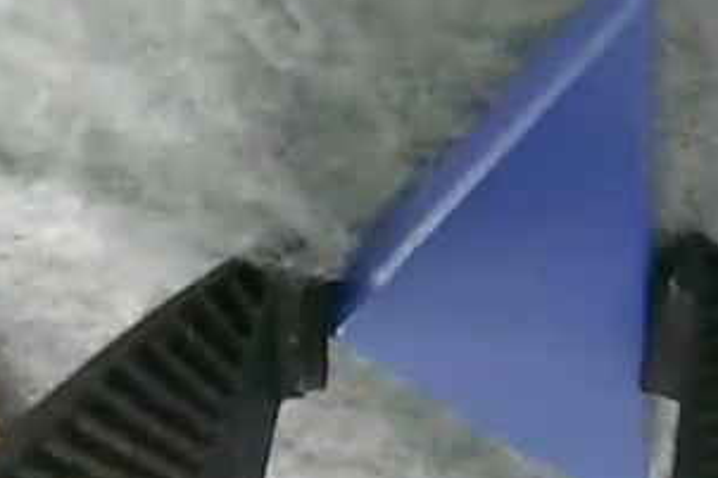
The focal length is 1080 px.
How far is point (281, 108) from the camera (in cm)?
11.2
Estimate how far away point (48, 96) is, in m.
0.11
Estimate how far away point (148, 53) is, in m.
0.11
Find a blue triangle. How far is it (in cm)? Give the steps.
Pixel: (498, 284)
Opposite edges: (363, 238), (651, 244)
Apparent size = √((651 - 363)² + (244 - 238)²) = 288 px
Physical size ≈ 3.0 cm
Depth = focal length · physical size / apparent size = 1080 · 3.0 / 288 = 11.2 cm
